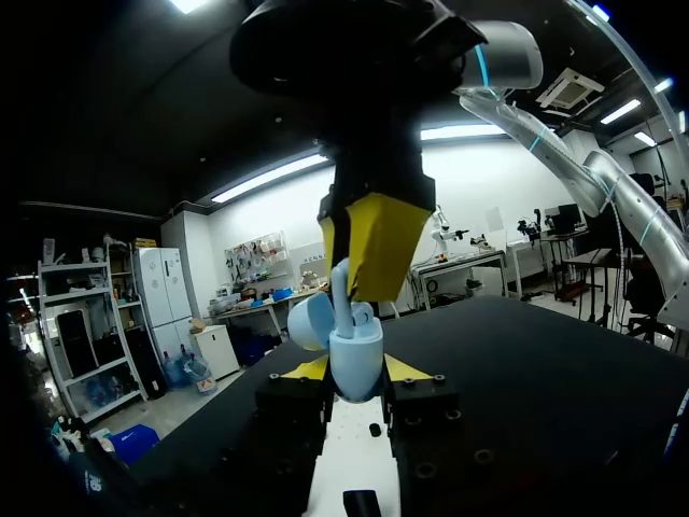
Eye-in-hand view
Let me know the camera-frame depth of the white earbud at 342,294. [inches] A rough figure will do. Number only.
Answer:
3
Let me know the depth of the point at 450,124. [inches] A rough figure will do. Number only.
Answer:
96
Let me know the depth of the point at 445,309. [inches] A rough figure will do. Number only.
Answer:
24
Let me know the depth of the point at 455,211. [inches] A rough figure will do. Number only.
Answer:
112
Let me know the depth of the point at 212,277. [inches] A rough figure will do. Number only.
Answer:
129
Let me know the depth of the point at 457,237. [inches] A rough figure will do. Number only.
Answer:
99
